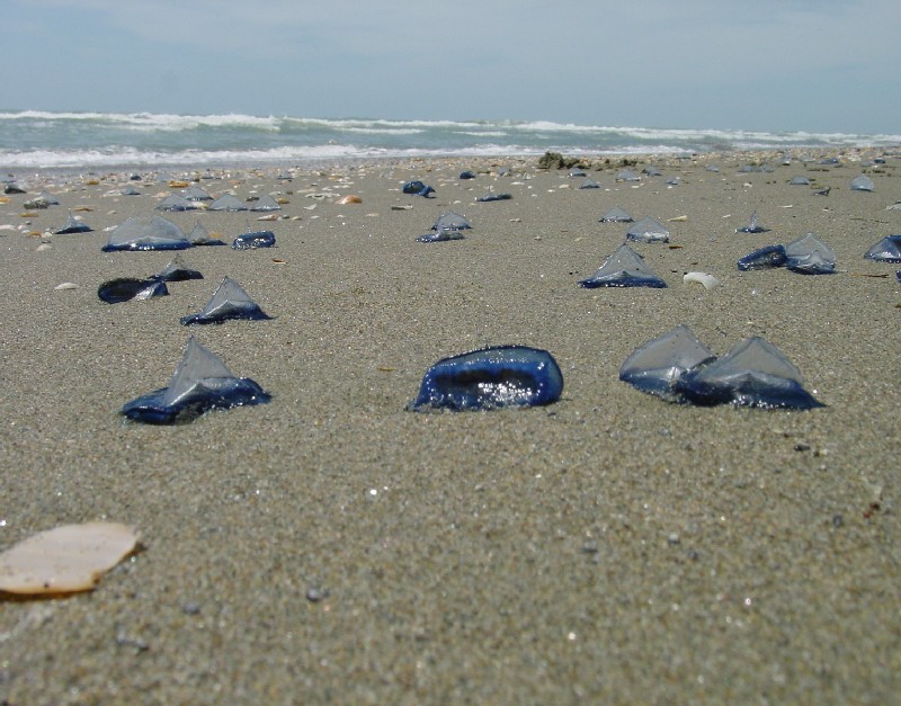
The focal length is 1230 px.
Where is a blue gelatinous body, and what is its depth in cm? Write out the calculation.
Position in the image: (491, 380)
Edge pixels: (419, 389), (561, 373)
Size in the image = sqrt((561 - 419)^2 + (389 - 373)^2) = 143 px
Physical size ≈ 5.3 cm
Distance from the camera = focal length * physical size / size in the image = 1230 * 5.3 / 143 = 45.6 cm
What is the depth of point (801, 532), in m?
0.370
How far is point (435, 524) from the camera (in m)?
0.379
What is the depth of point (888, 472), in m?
0.401
